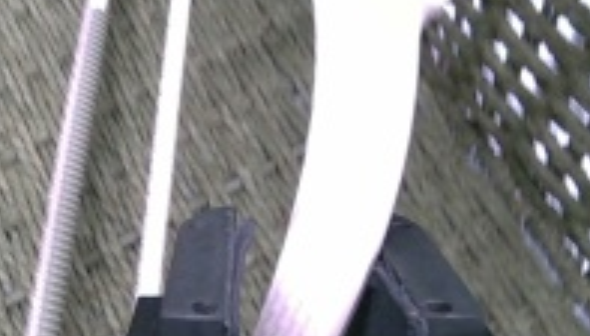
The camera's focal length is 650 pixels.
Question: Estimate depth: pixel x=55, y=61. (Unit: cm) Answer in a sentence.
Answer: From the viewpoint of this photo, pixel x=55, y=61 is 22.5 cm away.

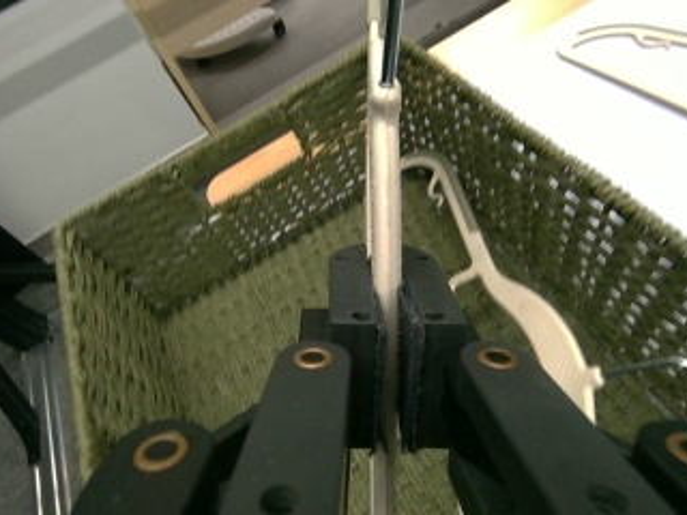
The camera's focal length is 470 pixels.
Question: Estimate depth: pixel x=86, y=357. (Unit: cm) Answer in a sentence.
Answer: From the viewpoint of this photo, pixel x=86, y=357 is 23.1 cm away.

